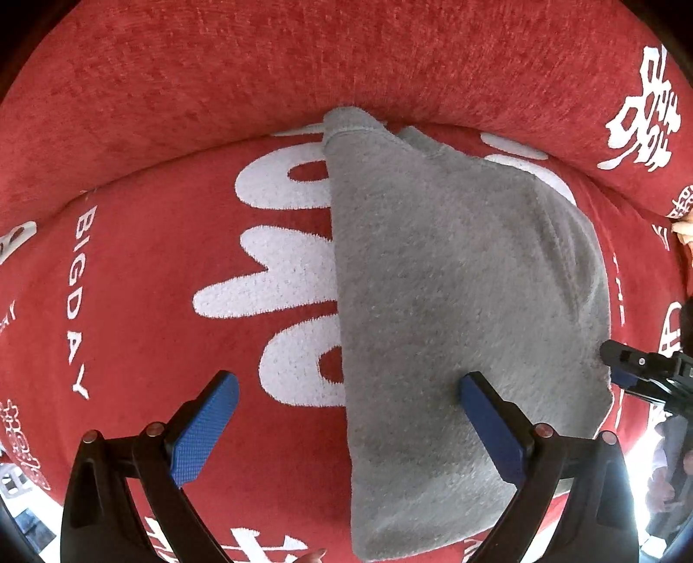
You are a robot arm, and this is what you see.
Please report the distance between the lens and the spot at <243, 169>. 18.9 cm
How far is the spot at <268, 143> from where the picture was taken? 19.2 cm
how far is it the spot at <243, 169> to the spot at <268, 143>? 3.2 cm
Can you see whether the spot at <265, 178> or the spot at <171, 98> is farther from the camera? The spot at <265, 178>
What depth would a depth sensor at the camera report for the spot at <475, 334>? 12.0 cm
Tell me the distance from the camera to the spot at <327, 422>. 15.6 cm
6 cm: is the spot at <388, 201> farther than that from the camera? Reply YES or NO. YES
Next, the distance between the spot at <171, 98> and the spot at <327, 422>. 22.4 cm
